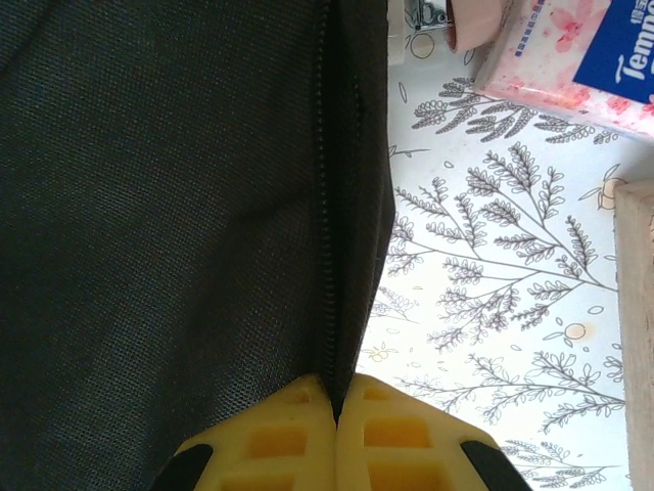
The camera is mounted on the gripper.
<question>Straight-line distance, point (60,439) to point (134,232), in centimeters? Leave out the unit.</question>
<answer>7.8</answer>
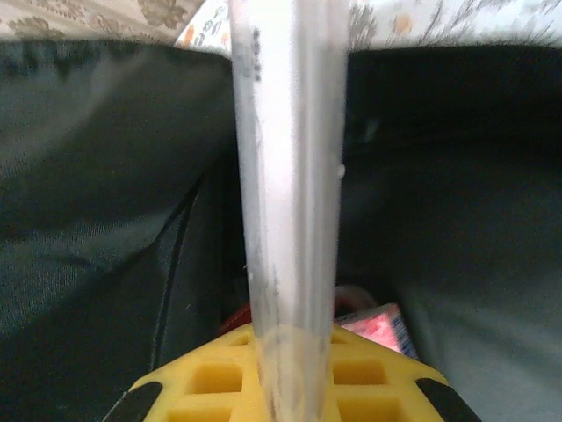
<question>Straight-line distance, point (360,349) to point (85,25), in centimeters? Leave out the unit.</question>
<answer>63.3</answer>
